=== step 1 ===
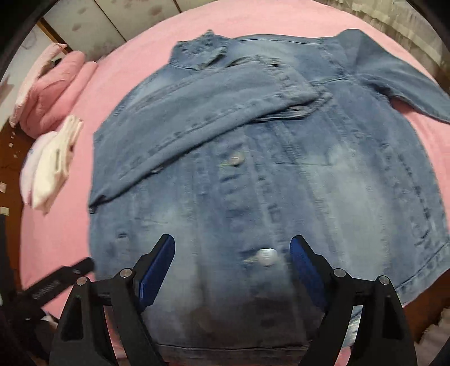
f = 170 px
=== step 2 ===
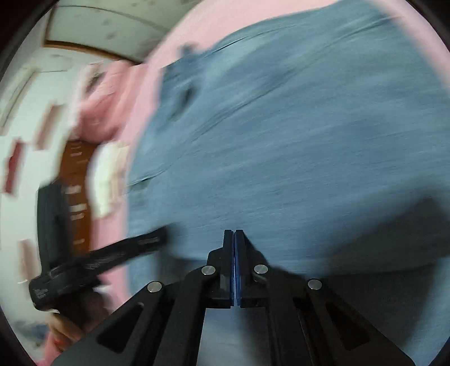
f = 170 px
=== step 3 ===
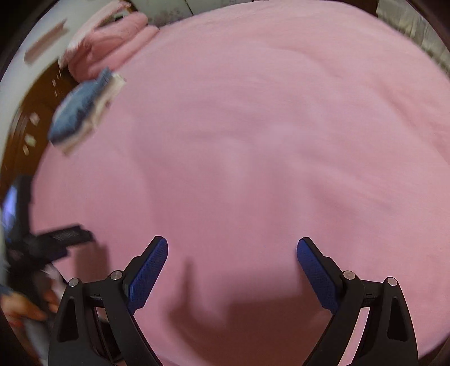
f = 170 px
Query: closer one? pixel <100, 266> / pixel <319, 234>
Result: pixel <319, 234>
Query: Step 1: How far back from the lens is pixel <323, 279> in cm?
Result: 6.4
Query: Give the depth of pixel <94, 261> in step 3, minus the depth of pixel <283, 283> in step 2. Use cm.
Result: 13.6
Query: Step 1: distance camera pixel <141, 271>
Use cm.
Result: 7.0
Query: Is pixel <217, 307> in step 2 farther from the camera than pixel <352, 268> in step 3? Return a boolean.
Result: False
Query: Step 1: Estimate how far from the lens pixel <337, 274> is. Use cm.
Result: 6.4
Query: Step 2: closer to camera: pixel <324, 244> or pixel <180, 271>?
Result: pixel <324, 244>
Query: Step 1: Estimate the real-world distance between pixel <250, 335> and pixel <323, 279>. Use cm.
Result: 10.5
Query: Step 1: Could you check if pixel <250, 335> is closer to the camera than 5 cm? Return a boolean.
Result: False
